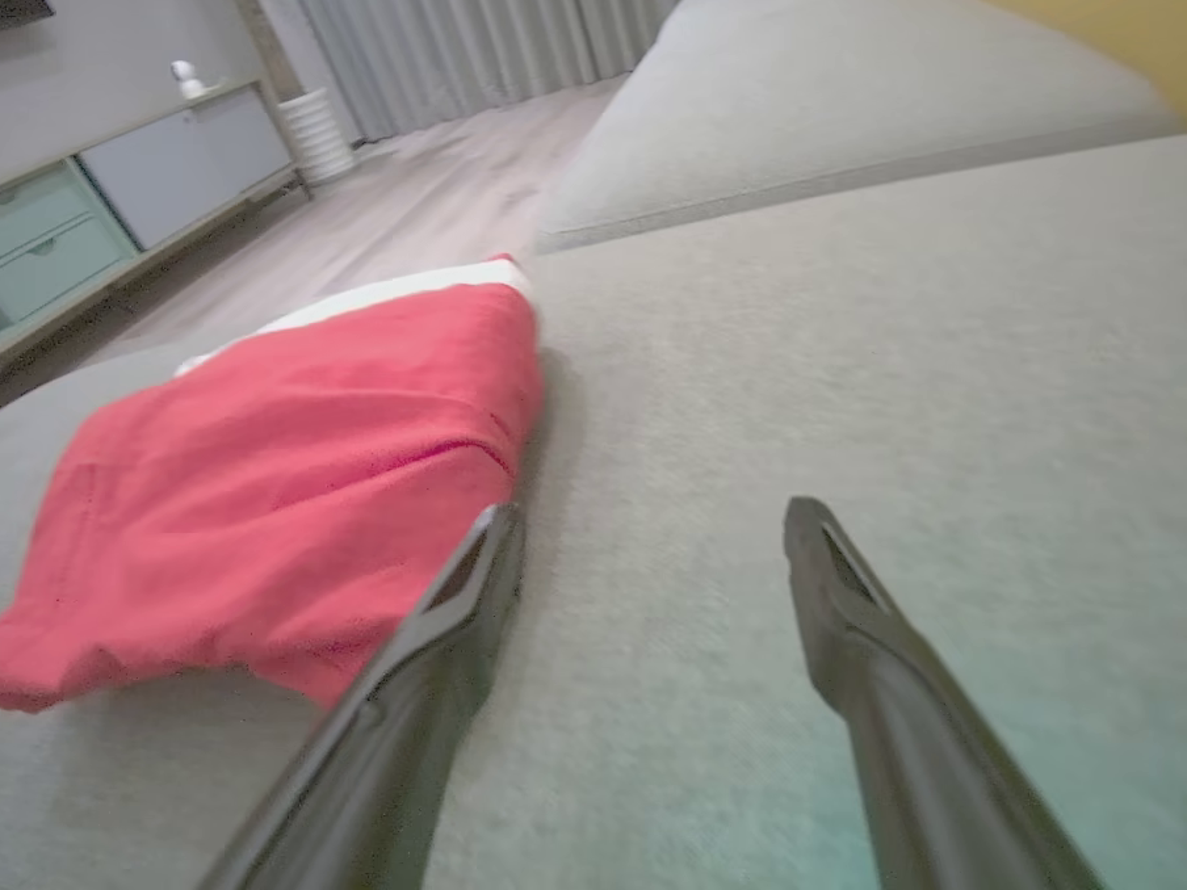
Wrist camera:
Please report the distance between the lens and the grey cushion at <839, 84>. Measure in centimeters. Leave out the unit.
58.3
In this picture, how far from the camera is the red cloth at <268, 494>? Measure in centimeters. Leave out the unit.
18.0
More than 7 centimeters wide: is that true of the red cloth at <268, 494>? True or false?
True
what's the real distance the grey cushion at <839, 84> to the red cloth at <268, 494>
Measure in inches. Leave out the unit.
24.0
